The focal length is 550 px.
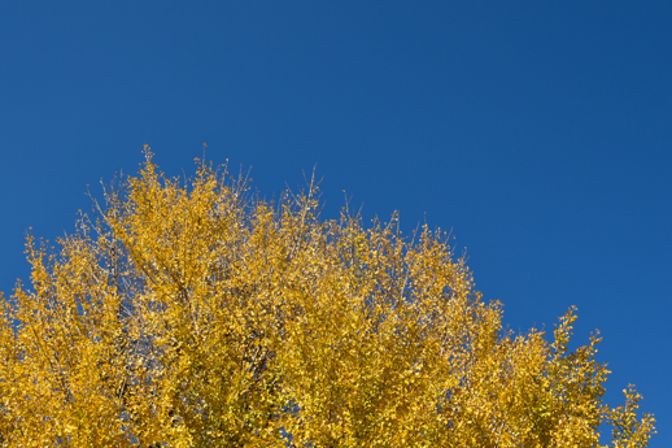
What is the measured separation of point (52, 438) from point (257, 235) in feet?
35.7

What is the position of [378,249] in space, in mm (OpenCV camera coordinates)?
(1536, 1160, 22600)

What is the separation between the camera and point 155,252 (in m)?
18.0

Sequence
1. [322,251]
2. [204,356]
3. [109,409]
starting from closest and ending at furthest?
1. [109,409]
2. [204,356]
3. [322,251]

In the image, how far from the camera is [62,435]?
11.3 metres

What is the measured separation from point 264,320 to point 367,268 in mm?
5495

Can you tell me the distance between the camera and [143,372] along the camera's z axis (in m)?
15.4

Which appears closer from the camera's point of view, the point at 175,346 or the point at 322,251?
the point at 175,346

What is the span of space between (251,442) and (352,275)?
776 centimetres

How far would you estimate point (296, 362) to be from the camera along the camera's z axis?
48.1 ft

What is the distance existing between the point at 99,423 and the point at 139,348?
4211 mm

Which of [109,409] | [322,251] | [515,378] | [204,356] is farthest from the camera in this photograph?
[322,251]

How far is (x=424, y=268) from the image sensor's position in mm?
23020

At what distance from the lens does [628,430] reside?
16.4 metres

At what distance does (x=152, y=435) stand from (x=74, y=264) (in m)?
8.06

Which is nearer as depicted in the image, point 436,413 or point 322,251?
point 436,413

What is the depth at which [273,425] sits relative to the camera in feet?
46.0

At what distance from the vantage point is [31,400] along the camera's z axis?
42.6 ft

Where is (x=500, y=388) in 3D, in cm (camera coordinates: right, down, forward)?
(515, 542, 1848)

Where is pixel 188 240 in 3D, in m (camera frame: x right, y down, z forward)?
(-5.26, 0.64, 18.93)

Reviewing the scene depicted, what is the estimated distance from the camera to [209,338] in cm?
1536

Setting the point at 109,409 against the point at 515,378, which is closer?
the point at 109,409

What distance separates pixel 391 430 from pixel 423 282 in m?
9.54
